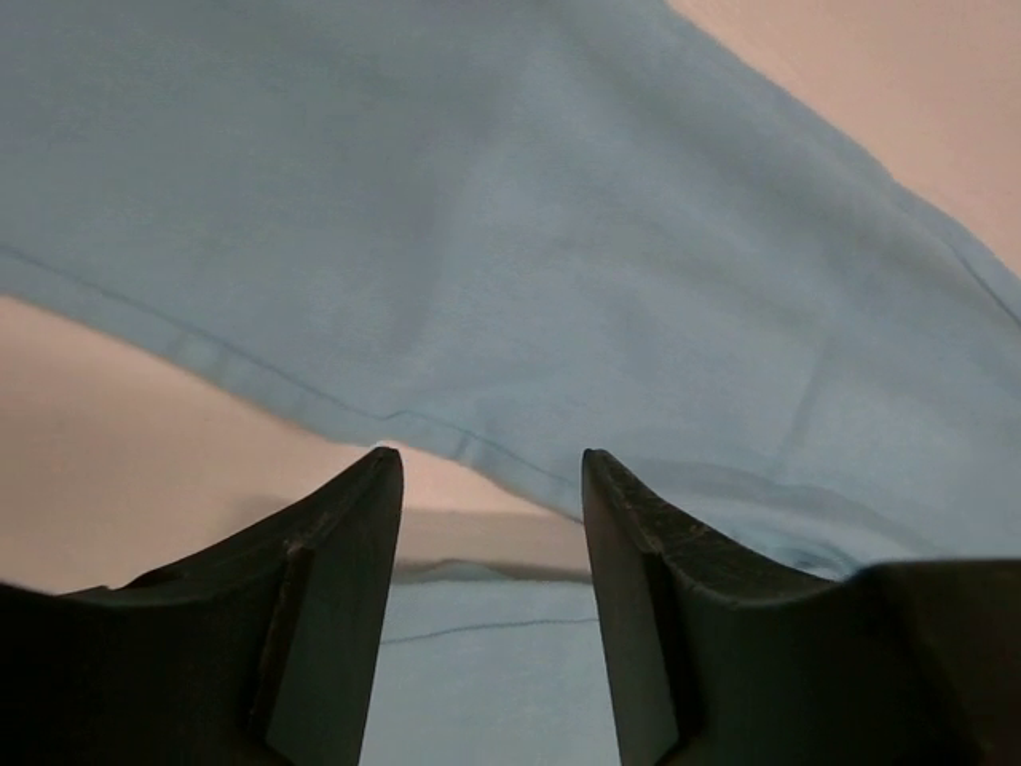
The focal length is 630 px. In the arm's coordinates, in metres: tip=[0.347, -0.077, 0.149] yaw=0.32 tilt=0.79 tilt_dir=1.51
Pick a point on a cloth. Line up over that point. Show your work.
Cloth: pixel (504, 238)
Spot straight below the gripper: (402, 385)
Offset right in the image ~ 0.044 m
Offset up in the image ~ 0.059 m
Image right, in the arm's axes = (cos(yaw), sin(yaw)) = (cos(0.32), sin(0.32)) = (0.949, 0.315)
Image up, in the arm's axes = (-sin(yaw), cos(yaw)) = (-0.315, 0.949)
Move = offset right * image right + offset up * image up = 0.044 * (0.949, 0.315) + 0.059 * (-0.315, 0.949) = (0.023, 0.070) m
Goal = tip + move = (0.347, -0.077) + (0.023, 0.070) = (0.370, -0.007) m
Length of the move = sqrt(0.023**2 + 0.070**2) = 0.074 m
Already lined up (within 0.02 m)? 0.074 >= 0.02, so no
